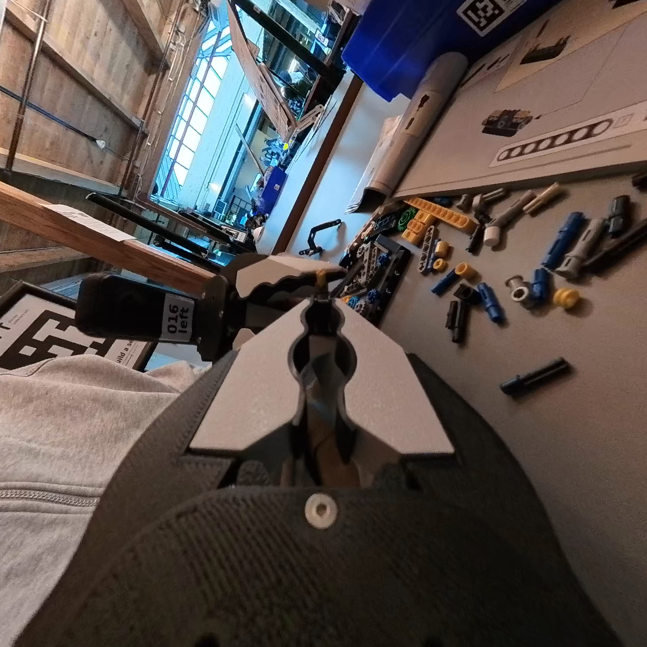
Q1. Estimate the distance from the camera to pixel 138,308. (in inches) Return JSON.
A1. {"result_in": 8}

Q2. Say the depth of pixel 449,52. (in inches) Return JSON.
A2. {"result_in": 9}

Q3. I need to know which of pixel 456,351 and pixel 42,24 is farther from the camera. Return JSON.
A3. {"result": "pixel 42,24"}

